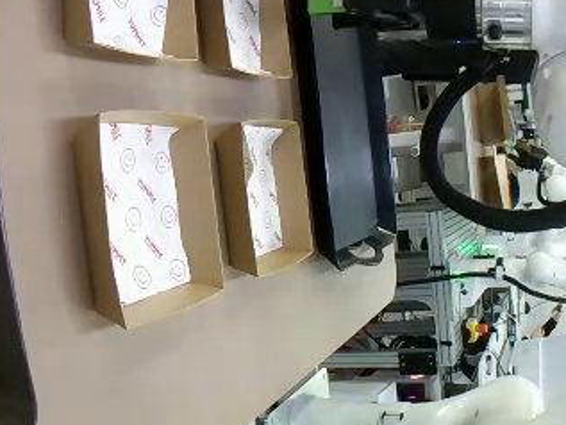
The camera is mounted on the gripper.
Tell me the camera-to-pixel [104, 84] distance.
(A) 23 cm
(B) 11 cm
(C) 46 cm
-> (C) 46 cm
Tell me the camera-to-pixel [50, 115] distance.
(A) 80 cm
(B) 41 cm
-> (B) 41 cm
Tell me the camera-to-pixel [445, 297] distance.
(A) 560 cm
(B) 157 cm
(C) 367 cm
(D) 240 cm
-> (D) 240 cm
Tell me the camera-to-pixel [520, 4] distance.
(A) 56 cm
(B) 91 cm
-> (A) 56 cm
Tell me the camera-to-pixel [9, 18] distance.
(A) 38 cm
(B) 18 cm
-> (A) 38 cm
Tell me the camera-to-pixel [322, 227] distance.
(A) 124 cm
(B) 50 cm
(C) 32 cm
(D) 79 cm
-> (D) 79 cm
